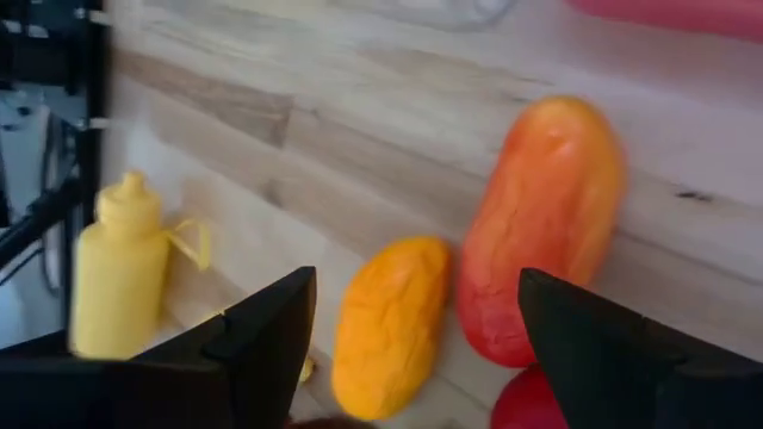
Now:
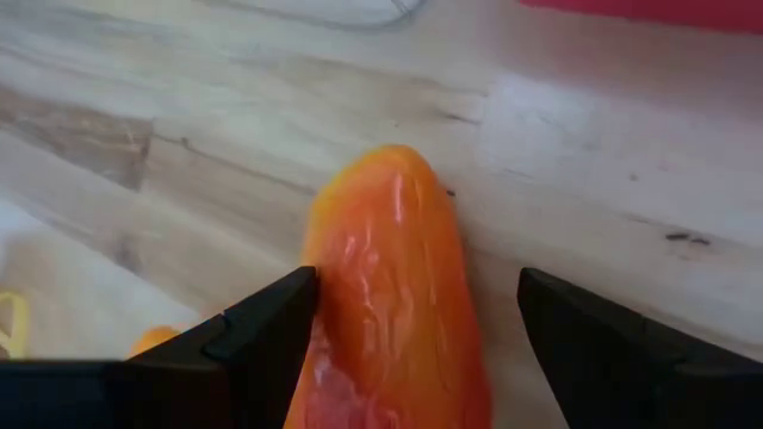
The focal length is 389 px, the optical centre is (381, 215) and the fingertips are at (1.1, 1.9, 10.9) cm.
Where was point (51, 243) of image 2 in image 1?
[216, 184]
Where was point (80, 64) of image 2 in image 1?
[236, 52]
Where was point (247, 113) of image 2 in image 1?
[364, 92]
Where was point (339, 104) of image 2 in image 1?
[433, 87]
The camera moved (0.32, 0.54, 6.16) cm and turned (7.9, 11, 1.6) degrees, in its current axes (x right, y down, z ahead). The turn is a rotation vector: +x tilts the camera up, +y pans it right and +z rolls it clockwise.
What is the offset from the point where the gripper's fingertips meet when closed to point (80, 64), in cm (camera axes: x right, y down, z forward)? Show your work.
Match in image 1: (236, 52)
Lens distortion: small
Without the rotation = (236, 52) rotated by (-7.9, -11, -1.6) degrees = (149, 105)
Disparity in x = 149 - 80 = 69 px
Pixels from centre = 149 - 381 = -232 px
Depth = (focal length * move right - pixels from centre * move ahead) / disparity = (389 * 0.32 - (-232) * 6.16) / 69 = (124.48 - (-1429.12)) / 69 = 1553.6 / 69 = 22.5 cm
Right of the camera ≈ -17.6 cm
Down from the camera ≈ -8.8 cm
Offset = (right, down, depth) - fingertips = (-17.6, -8.8, 22.5) - (1.1, 1.9, 10.9) = (-18.7, -10.7, 11.6) cm
Would the fingertips close on that exact spot? no
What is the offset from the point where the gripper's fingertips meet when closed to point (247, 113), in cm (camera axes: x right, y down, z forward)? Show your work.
Match in image 1: (364, 92)
Lens distortion: small
Without the rotation = (364, 92) rotated by (-7.9, -11, -1.6) degrees = (287, 148)
Disparity in x = 287 - 247 = 40 px
Pixels from centre = 287 - 381 = -94 px
Depth = (focal length * move right - pixels from centre * move ahead) / disparity = (389 * 0.32 - (-94) * 6.16) / 40 = (124.48 - (-579.04)) / 40 = 703.52 / 40 = 17.6 cm
Right of the camera = (x - centre x) * depth / focal length = (247 - 381) * 17.6 / 389 = -6.1 cm
Down from the camera = (y - centre y) * depth / focal length = (113 - 215) * 17.6 / 389 = -4.6 cm
Offset = (right, down, depth) - fingertips = (-6.1, -4.6, 17.6) - (1.1, 1.9, 10.9) = (-7.2, -6.5, 6.7) cm
Would the fingertips close on that exact spot? no
